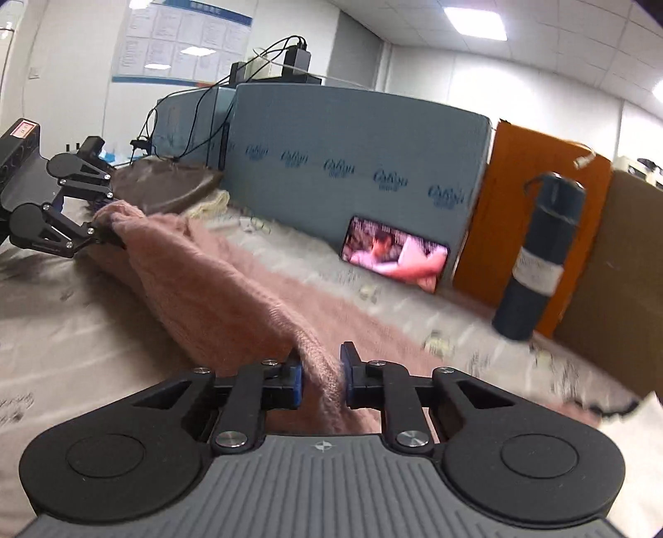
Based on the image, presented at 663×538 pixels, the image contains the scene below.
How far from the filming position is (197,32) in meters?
1.842

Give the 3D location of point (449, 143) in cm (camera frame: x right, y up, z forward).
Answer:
(18.2, 18.8, 38.1)

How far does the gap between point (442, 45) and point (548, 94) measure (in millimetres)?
1519

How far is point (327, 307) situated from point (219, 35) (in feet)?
9.432

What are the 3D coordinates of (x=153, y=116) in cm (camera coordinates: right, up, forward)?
(-57.9, 55.4, 85.6)

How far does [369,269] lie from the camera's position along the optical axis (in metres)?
0.464

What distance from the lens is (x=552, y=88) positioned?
95.39 inches

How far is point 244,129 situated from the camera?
53.6cm

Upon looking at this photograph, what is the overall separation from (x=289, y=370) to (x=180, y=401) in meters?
0.040

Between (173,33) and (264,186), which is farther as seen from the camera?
(173,33)

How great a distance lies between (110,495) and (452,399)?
0.079 metres

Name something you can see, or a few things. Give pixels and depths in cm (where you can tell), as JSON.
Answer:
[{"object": "orange panel", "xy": [496, 214], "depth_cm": 40.6}, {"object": "brown cushion", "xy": [166, 186], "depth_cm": 48.0}, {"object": "dark blue flask", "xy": [535, 257], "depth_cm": 31.0}, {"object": "sweater", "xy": [216, 286]}, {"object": "lit phone", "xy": [396, 257], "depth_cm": 44.8}, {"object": "grey-blue partition", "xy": [356, 174], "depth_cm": 46.0}]

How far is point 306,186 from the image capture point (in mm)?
508

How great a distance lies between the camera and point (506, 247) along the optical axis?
40.2 cm

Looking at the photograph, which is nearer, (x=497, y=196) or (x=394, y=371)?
(x=394, y=371)

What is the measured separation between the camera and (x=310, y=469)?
4.7 cm

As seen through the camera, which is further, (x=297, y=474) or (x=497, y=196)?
(x=497, y=196)

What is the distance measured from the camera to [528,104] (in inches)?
106.57
